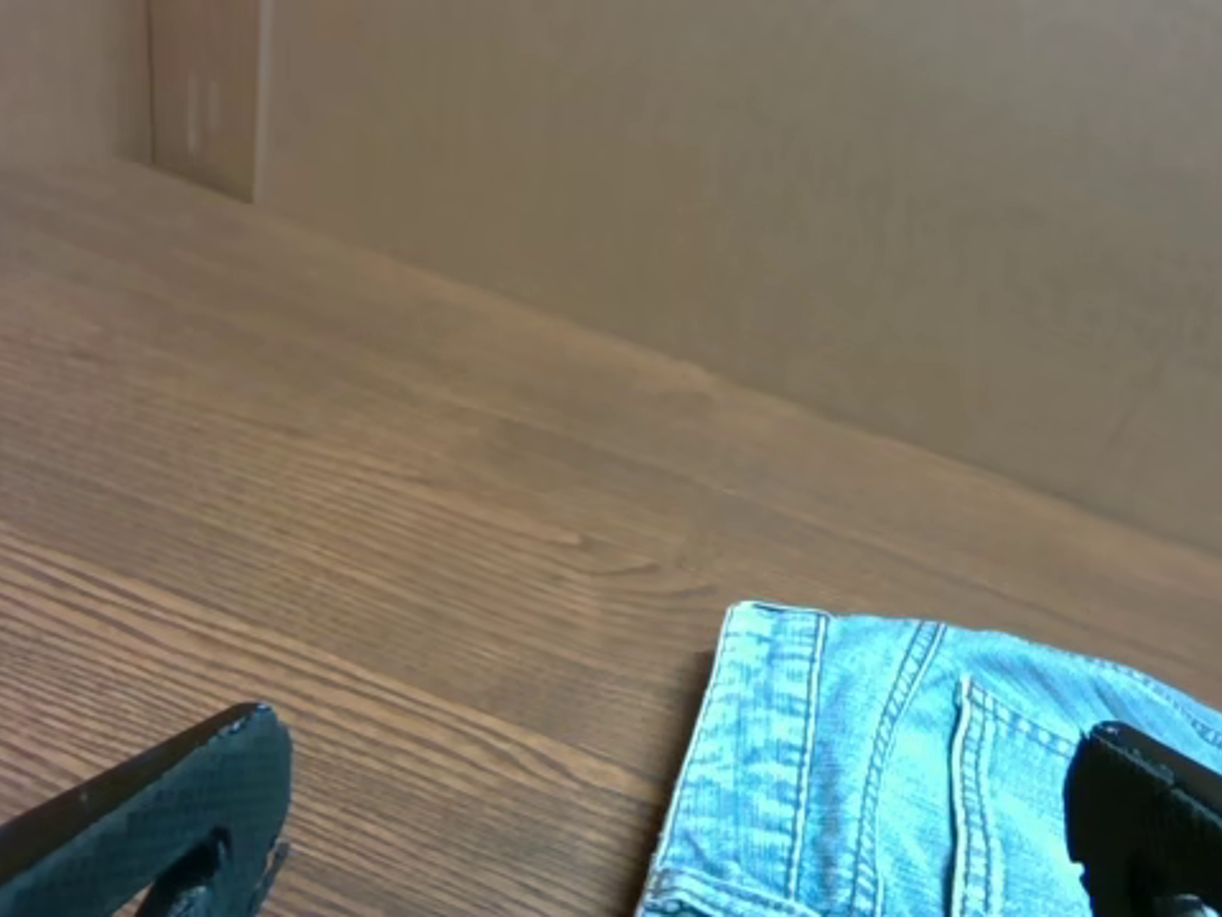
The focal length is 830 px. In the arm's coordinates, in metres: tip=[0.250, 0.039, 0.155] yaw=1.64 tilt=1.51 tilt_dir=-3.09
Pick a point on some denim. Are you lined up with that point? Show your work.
Denim: pixel (933, 829)
Going straight down, the gripper lands: below the image
Gap right in the image ~ 0.121 m
Gap up in the image ~ 0.101 m
Image right, in the arm's axes = (cos(yaw), sin(yaw)) = (cos(1.64), sin(1.64)) = (-0.069, 0.998)
Image up, in the arm's axes = (-sin(yaw), cos(yaw)) = (-0.998, -0.069)
Move = gap right * image right + gap up * image up = 0.121 * (-0.069, 0.998) + 0.101 * (-0.998, -0.069) = (-0.109, 0.114) m
Target = tip + move = (0.250, 0.039) + (-0.109, 0.114) = (0.141, 0.153) m
Length of the move = sqrt((-0.109)**2 + 0.114**2) = 0.158 m
Lined up (within 0.02 m)? 0.158 >= 0.02, so no
